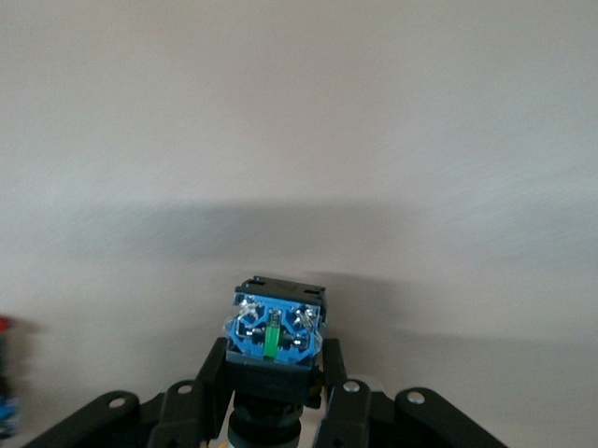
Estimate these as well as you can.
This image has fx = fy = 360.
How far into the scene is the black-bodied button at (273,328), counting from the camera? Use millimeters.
Approx. 135 mm

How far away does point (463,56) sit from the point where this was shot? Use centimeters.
Approx. 17.3 cm

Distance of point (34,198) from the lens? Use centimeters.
Approx. 22.2 cm

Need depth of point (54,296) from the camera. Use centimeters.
Approx. 22.1 cm

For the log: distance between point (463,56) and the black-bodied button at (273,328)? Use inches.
Approx. 6.1 in

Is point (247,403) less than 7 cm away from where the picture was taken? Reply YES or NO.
NO

